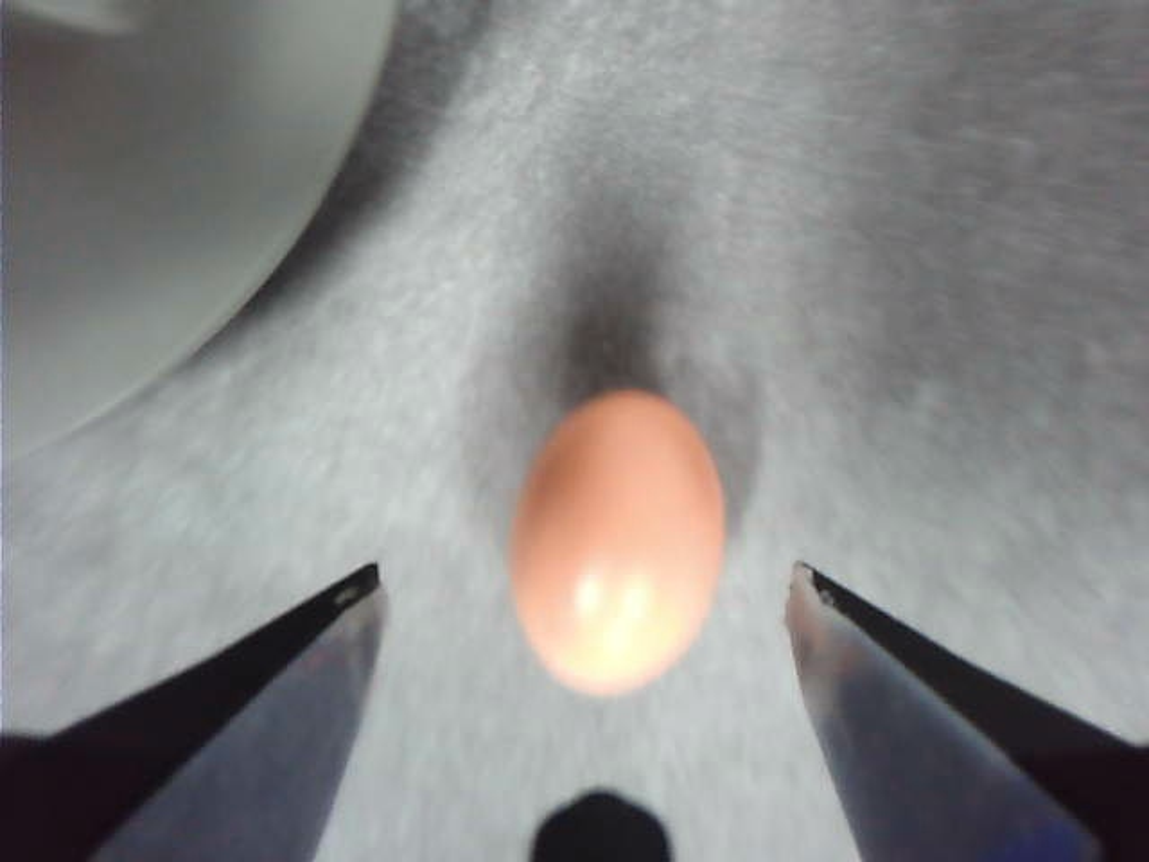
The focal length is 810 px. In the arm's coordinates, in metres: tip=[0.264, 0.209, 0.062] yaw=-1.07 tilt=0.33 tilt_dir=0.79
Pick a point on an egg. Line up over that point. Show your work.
Egg: pixel (622, 539)
Going straight down, the gripper lands at: (595, 564)
Error right in the image ≈ 0.005 m
Error up in the image ≈ 0.004 m
Image right, in the arm's axes = (cos(yaw), sin(yaw)) = (cos(-1.07), sin(-1.07)) = (0.480, -0.877)
Image up, in the arm's axes = (-sin(yaw), cos(yaw)) = (0.877, 0.480)
Move = error right × image right + error up × image up = 0.005 × (0.480, -0.877) + 0.004 × (0.877, 0.480) = (0.006, -0.002) m
Target = tip + move = (0.264, 0.209) + (0.006, -0.002) = (0.270, 0.207) m
Length of the move = √(0.006² + (-0.002)²) = 0.006 m
Already lined up (within 0.02 m)? 0.006 < 0.02, so yes
